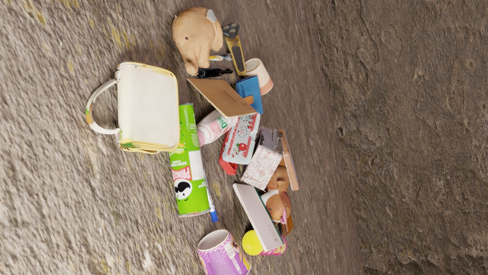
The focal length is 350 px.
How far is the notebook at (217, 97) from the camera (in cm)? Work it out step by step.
Edges: (187, 78), (256, 113)
True size parallel to the image plane ≈ 21.0 cm
Apparent size = √((256 − 187)² + (113 − 78)²) = 77 px
Distance = focal length × true size ÷ apparent size = 350 × 21.0 ÷ 77 = 95.5 cm
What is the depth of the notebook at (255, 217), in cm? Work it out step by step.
Edges: (242, 184), (274, 249)
True size parallel to the image plane ≈ 21.5 cm
Apparent size = √((274 − 242)² + (249 − 184)²) = 72 px
Distance = focal length × true size ÷ apparent size = 350 × 21.5 ÷ 72 = 104.5 cm
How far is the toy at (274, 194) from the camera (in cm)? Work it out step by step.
Edges: (278, 165), (284, 224)
True size parallel to the image plane ≈ 19.6 cm
Apparent size = √((284 − 278)² + (224 − 165)²) = 59 px
Distance = focal length × true size ÷ apparent size = 350 × 19.6 ÷ 59 = 116.3 cm
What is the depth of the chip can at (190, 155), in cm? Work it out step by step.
Edges: (189, 103), (214, 222)
True size parallel to the image plane ≈ 26.2 cm
Apparent size = √((214 − 189)² + (222 − 103)²) = 122 px
Distance = focal length × true size ÷ apparent size = 350 × 26.2 ÷ 122 = 75.2 cm
